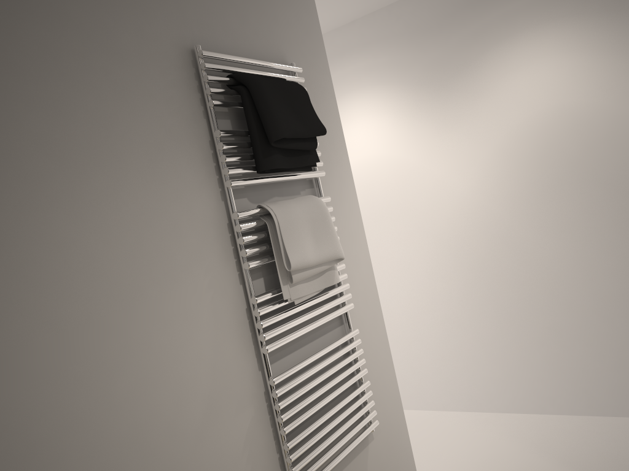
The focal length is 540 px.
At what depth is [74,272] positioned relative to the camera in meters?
1.11

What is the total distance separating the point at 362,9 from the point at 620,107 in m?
1.53

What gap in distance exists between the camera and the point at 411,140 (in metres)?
3.33

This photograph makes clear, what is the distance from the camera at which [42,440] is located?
1004 mm

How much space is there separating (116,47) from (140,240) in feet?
1.52

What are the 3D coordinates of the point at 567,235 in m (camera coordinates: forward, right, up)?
(2.90, 1.35, -0.10)

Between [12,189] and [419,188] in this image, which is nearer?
[12,189]

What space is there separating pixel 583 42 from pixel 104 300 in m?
2.63

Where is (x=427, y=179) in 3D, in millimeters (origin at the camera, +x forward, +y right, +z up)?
(3301, 683, 229)

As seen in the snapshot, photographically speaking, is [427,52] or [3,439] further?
[427,52]

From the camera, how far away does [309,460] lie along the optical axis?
153cm

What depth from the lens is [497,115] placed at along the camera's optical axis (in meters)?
3.02

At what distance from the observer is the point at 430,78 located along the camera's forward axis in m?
3.21

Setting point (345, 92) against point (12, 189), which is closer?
point (12, 189)

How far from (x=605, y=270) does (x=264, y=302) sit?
2.08 metres

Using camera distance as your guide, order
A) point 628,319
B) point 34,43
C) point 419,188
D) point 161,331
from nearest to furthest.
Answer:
point 34,43
point 161,331
point 628,319
point 419,188

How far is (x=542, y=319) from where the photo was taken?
9.94 ft

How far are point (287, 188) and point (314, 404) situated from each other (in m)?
0.67

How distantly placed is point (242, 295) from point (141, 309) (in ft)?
1.09

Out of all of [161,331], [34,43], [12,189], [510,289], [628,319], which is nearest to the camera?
[12,189]

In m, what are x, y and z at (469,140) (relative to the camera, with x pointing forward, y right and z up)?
(3.13, 0.89, 0.45)

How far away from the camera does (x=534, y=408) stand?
312 centimetres

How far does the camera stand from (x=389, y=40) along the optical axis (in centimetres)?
332
